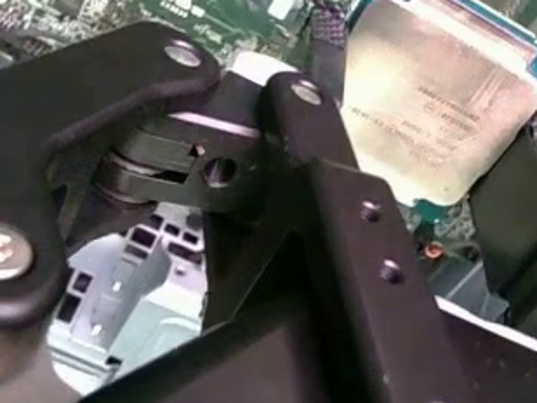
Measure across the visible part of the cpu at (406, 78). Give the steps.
Physical size ~ 4.2 cm
Edges: (346, 42), (509, 142)
Apparent size = sqrt((509 - 346)**2 + (142 - 42)**2) = 191 px
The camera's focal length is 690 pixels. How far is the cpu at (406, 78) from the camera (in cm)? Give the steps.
Distance = focal length * physical size / apparent size = 690 * 4.2 / 191 = 15.2 cm
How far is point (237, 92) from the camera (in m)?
0.11
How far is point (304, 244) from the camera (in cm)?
8.4
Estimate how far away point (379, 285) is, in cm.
7.5
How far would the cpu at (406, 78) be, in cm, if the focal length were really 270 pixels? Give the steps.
Distance = focal length * physical size / apparent size = 270 * 4.2 / 191 = 5.9 cm
